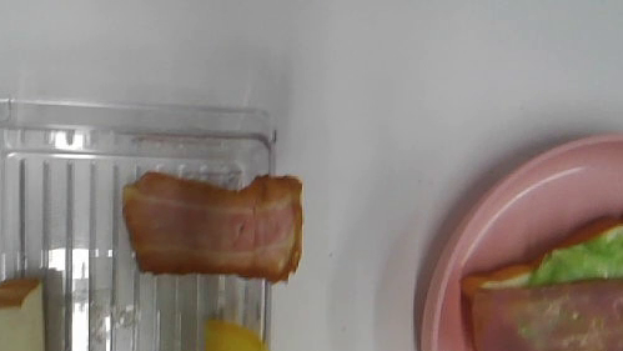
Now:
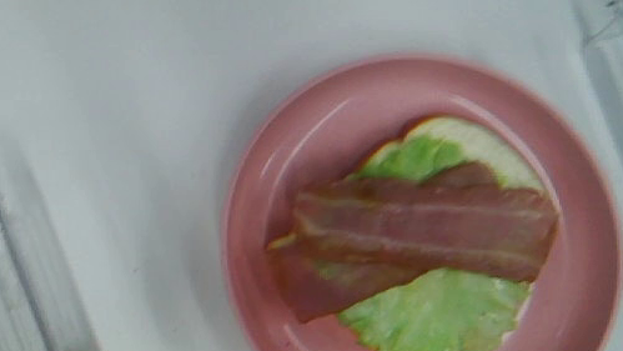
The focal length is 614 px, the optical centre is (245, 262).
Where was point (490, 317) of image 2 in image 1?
out of view
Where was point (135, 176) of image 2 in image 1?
[362, 164]
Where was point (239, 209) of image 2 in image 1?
[459, 238]
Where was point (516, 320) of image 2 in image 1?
out of view
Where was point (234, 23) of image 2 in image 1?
[511, 50]
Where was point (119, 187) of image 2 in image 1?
[343, 169]
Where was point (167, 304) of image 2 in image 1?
[346, 300]
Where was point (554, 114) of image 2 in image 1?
out of view
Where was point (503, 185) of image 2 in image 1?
out of view
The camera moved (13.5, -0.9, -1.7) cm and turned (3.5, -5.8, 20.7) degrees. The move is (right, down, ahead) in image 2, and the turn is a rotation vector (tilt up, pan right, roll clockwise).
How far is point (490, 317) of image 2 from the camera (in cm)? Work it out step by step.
In image 1: out of view, so can't triangulate
Estimated depth ≈ 31.8 cm
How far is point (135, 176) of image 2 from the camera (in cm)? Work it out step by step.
In image 1: (362, 164)
Lens distortion: small
Without the rotation = (362, 164) rotated by (-3.5, 5.8, -20.7) degrees = (389, 153)
Shift in x = 389 - 135 = 254 px
Pixels from centre = 389 - 245 = 144 px
Depth = (focal length · move right - pixels from centre · move ahead) / shift = (614 · 13.5 - 144 · (-1.7)) / 254 = (8289 - (-244.8)) / 254 = 8533.8 / 254 = 33.6 cm
